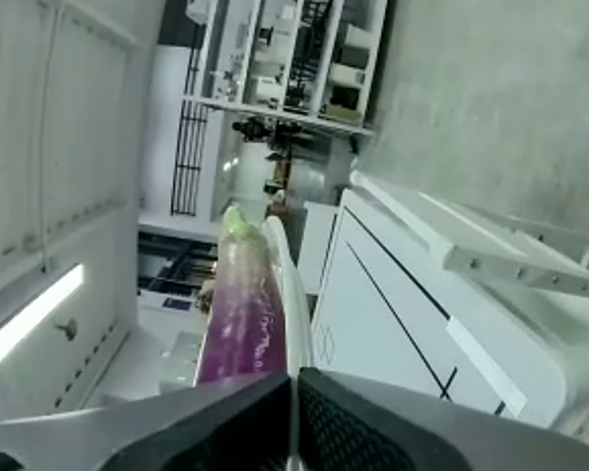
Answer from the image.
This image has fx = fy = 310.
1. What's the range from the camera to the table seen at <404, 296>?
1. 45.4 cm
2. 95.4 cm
1.
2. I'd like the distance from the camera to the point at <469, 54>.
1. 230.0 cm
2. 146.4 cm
2.
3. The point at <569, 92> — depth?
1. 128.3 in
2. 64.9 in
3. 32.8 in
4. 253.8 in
3.
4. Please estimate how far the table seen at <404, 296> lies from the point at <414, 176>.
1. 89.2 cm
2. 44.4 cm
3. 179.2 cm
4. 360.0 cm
3.
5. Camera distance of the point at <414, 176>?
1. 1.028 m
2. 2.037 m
2.
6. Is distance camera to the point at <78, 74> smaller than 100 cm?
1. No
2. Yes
1.
